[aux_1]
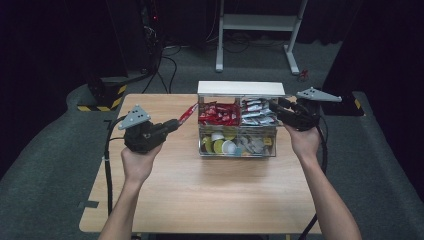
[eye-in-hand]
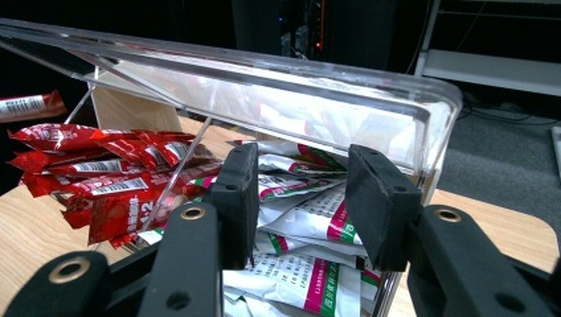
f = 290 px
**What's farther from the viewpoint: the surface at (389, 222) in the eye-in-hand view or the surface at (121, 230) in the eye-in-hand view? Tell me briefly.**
The surface at (121, 230) in the eye-in-hand view, by depth.

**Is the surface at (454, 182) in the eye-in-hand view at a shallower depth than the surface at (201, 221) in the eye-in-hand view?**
no

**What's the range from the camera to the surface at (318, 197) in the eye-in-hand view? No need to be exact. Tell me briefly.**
6 inches from the camera.

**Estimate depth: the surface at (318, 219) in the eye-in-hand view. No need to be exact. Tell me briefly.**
Roughly 6 inches.

